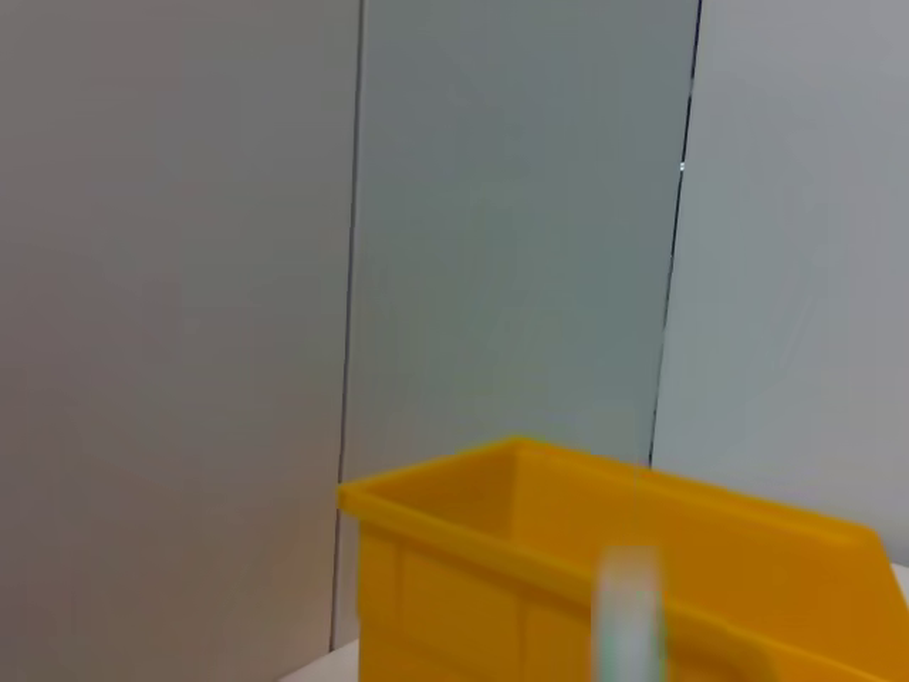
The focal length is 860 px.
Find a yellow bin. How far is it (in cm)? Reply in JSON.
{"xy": [485, 540], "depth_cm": 33.1}
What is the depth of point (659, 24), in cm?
68.4
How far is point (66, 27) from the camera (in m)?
0.304
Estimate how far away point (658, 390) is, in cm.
80.1
